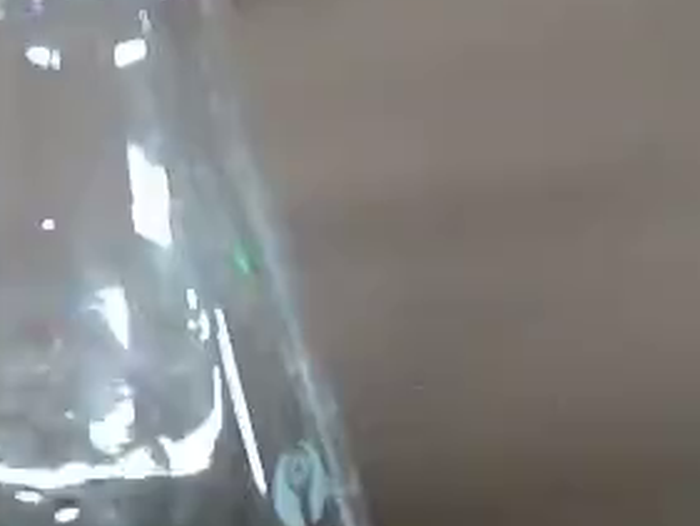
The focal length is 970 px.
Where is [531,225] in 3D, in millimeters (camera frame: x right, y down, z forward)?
(84, -17, 480)

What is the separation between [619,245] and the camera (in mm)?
500

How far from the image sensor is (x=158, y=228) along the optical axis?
14.76 inches

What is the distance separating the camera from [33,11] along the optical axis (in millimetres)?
336

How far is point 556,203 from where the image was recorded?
1.565 ft

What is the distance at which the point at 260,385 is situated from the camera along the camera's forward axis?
419mm

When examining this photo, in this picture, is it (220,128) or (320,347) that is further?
(320,347)

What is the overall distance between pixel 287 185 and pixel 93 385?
126 millimetres

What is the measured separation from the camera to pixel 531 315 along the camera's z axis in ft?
1.671

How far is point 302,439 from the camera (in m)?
0.446

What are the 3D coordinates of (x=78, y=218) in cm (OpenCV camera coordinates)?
(-10.4, -1.7, 36.0)

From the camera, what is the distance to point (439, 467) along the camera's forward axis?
55.1 cm

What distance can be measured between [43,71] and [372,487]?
307 mm

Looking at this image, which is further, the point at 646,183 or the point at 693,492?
the point at 693,492

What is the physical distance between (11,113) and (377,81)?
155 millimetres

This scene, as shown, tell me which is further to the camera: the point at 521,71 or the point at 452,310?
the point at 452,310

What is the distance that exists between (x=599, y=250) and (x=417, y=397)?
0.116 meters
